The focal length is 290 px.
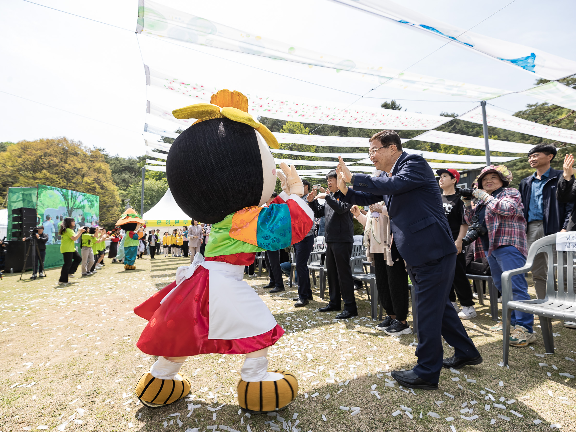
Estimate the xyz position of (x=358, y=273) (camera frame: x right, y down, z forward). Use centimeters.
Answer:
(124, 101, 525)

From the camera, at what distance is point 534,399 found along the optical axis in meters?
2.15

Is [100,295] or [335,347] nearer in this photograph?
[335,347]

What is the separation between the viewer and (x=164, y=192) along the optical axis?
40672 mm

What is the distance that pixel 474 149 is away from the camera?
481 inches

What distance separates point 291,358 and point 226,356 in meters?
0.76

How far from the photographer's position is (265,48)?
4.81 metres

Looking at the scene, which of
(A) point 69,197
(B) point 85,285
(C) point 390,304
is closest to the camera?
(C) point 390,304

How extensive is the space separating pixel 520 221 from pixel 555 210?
0.70 metres

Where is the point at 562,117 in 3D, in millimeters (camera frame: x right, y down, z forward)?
(10831, -3874, 11795)

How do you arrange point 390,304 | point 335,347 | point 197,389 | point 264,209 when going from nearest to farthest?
point 264,209
point 197,389
point 335,347
point 390,304

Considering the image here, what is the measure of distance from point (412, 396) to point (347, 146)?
27.2ft

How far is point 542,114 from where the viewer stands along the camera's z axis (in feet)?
44.4

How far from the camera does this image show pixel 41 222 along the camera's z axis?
39.3 ft

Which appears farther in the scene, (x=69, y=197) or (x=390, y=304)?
(x=69, y=197)

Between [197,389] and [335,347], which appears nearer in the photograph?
[197,389]

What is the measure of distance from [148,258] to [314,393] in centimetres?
1751

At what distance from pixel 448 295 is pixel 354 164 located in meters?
11.5

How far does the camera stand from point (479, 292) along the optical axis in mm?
4882

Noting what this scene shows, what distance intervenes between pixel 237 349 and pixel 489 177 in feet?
11.9

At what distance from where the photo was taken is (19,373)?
291 centimetres

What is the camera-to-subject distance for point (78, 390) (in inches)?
99.5

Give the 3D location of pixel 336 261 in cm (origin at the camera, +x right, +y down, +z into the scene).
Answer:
(72, 67, 440)
